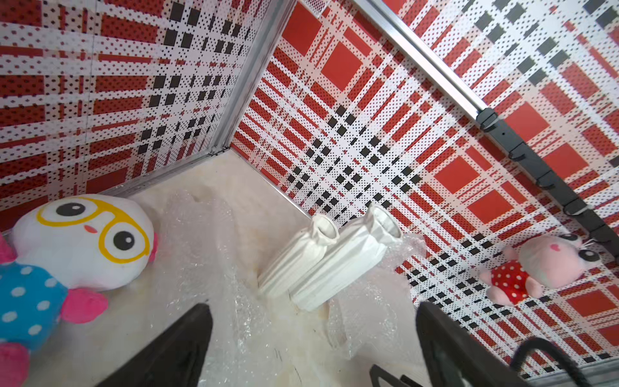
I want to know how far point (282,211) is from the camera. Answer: Depth: 58.0 centimetres.
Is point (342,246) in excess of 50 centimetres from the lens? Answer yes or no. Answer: no
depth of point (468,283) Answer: Point (468,283) sits about 64.2 centimetres away.
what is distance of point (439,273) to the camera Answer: Somewhere near 65.7 centimetres.
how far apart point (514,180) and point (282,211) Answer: 54.6 centimetres
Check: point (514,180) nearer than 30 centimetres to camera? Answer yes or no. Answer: no
